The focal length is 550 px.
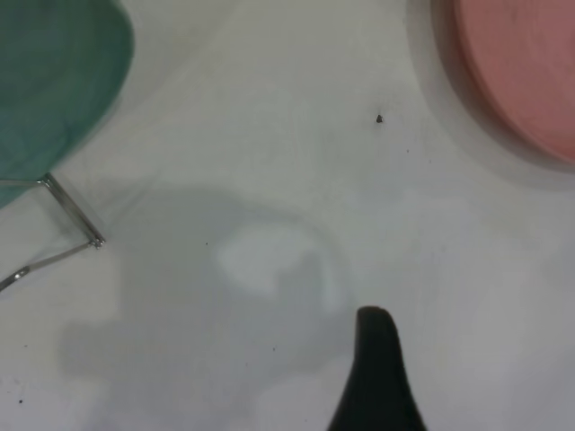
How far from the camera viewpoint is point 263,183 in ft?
0.993

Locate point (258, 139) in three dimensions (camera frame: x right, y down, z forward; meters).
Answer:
(-0.019, -0.046, 0.303)

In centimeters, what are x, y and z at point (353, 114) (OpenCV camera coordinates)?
(3.5, -6.2, 31.8)

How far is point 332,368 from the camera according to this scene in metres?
0.310

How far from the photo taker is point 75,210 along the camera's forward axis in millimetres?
277

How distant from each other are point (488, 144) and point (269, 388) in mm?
196

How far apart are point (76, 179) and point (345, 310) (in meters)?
0.160

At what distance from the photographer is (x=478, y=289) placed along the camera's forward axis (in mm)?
336

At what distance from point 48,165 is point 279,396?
0.549ft

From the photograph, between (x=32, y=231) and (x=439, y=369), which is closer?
(x=32, y=231)

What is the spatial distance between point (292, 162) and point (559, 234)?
0.590ft

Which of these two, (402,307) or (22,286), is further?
(402,307)

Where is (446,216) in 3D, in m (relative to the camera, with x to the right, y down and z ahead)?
(0.092, -0.003, 0.332)

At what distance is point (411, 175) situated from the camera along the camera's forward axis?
0.327 metres

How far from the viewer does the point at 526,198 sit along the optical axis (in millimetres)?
347

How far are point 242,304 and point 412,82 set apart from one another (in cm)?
16.5

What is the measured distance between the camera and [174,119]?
0.291 m

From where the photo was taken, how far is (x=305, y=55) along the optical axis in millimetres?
311

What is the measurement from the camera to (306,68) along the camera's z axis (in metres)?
0.311

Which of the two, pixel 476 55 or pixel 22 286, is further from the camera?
pixel 476 55

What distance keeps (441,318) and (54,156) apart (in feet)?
0.752
